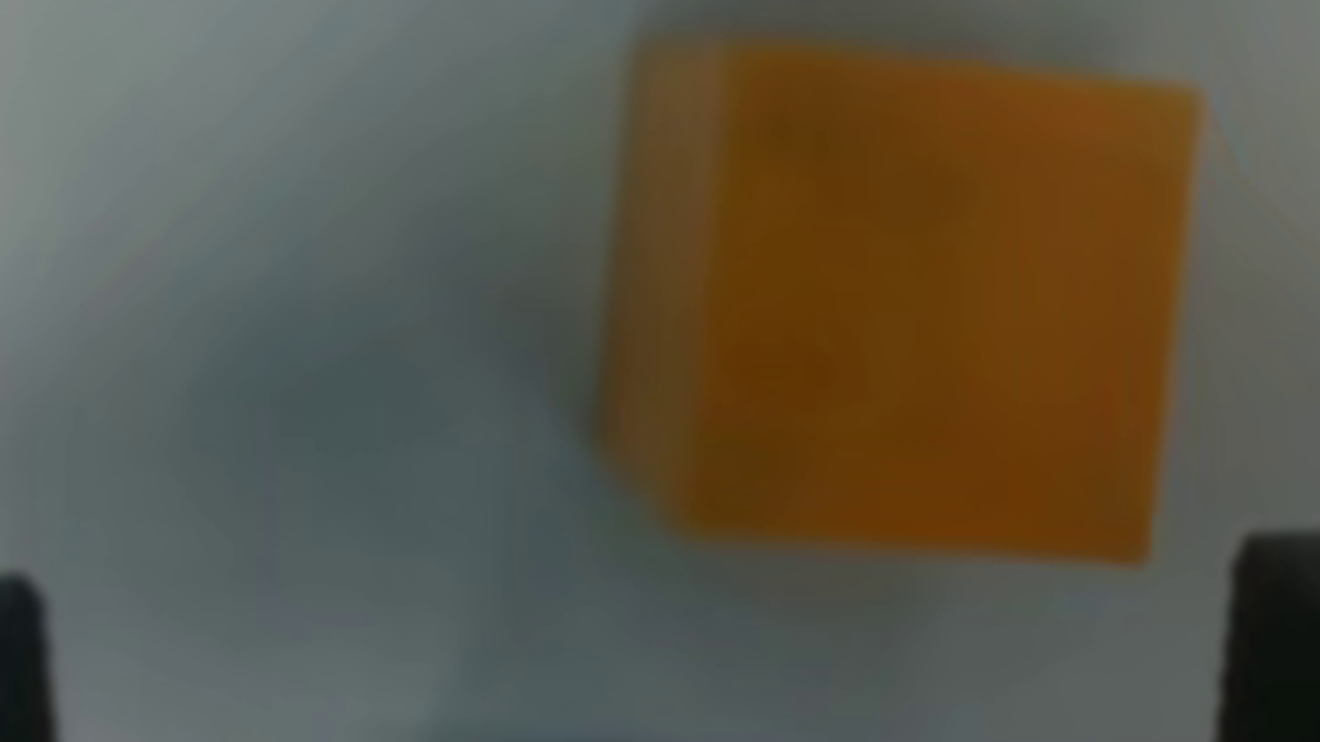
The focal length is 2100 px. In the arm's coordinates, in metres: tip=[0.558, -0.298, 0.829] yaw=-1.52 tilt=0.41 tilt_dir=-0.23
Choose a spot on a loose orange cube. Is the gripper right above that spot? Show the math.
Loose orange cube: pixel (905, 299)
Where the gripper would land: (479, 471)
Gap right in the picture: about 0.028 m
Gap up in the picture: about 0.018 m
Picture right, in the arm's axes = (cos(yaw), sin(yaw)) = (cos(-1.52), sin(-1.52)) = (0.051, -0.999)
Picture up, in the arm's axes = (-sin(yaw), cos(yaw)) = (0.999, 0.051)
Move = gap right * picture right + gap up * picture up = 0.028 * (0.051, -0.999) + 0.018 * (0.999, 0.051) = (0.019, -0.027) m
New position = tip + move = (0.558, -0.298) + (0.019, -0.027) = (0.577, -0.325) m
Distance to move = sqrt(0.019^2 + (-0.027)^2) = 0.033 m
Lined up (within 0.02 m)? 0.033 >= 0.02, so no
